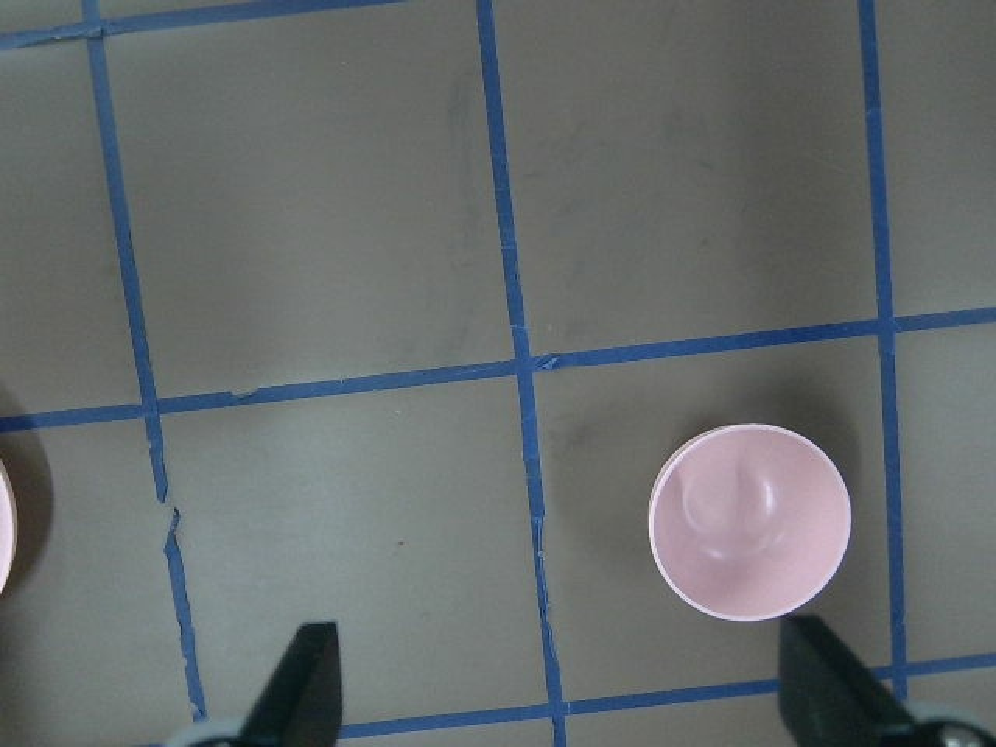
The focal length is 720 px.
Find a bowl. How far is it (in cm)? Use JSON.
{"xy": [749, 501], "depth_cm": 46.7}
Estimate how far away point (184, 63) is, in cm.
43.7
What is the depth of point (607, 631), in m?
0.482
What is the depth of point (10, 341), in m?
0.455
